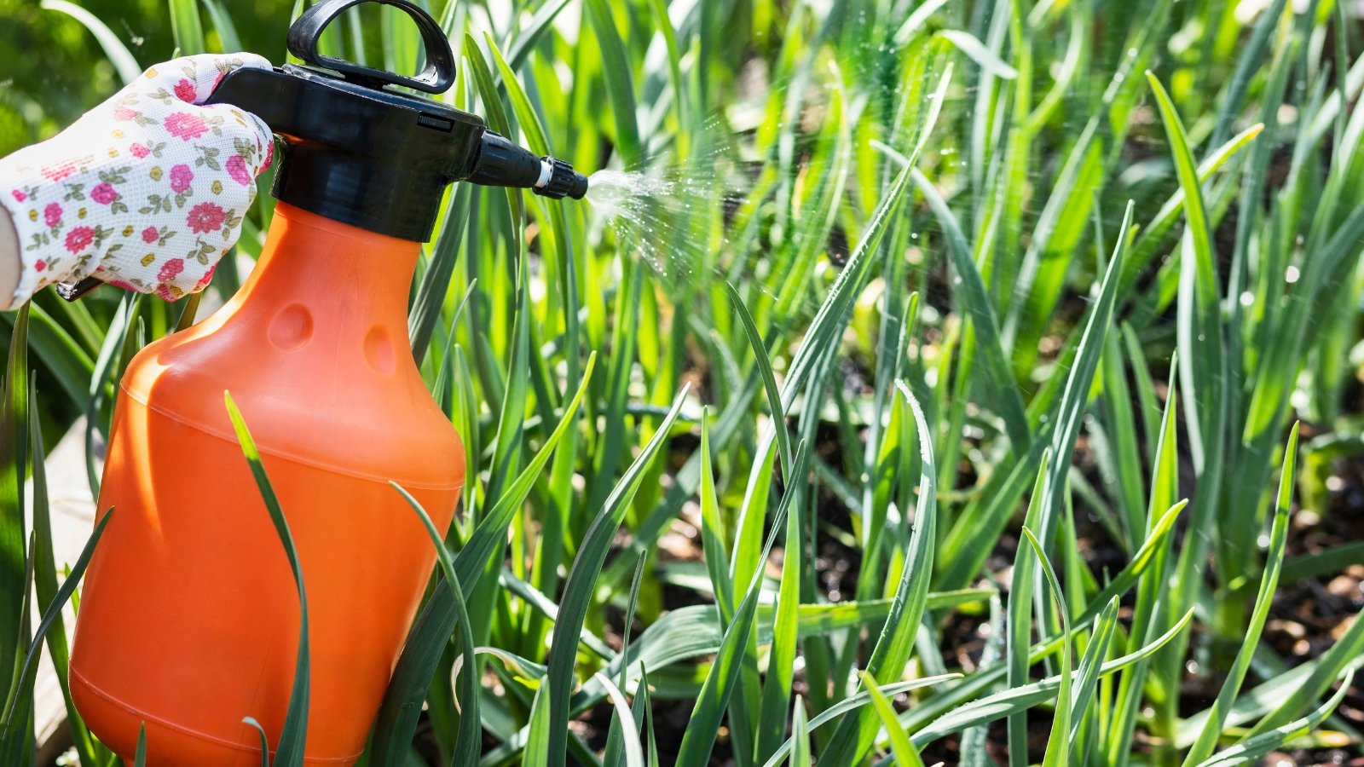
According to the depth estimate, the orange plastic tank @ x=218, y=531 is 21.5 inches from the camera.
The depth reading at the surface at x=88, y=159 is 20.0 inches.
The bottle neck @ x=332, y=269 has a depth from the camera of 21.9 inches.
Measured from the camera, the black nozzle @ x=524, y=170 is 22.9 inches away.
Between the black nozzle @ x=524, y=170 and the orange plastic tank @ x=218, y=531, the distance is 6.6 inches.
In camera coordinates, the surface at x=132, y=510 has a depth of 22.0 inches.
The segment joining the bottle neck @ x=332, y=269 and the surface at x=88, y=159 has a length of 3.5 inches.
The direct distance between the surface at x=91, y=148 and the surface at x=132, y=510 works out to 5.1 inches.
